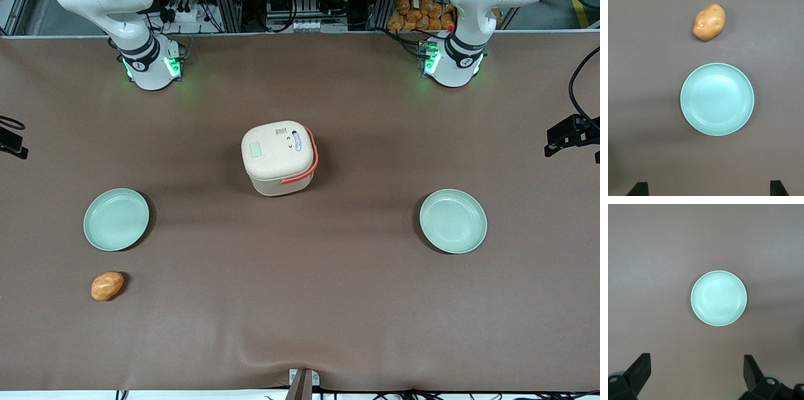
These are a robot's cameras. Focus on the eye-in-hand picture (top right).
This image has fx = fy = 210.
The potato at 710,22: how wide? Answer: 6.6 centimetres
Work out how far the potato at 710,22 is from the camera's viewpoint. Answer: 49.2 centimetres
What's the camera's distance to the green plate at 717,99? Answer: 56.8 centimetres
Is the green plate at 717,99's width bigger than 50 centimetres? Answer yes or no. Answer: no
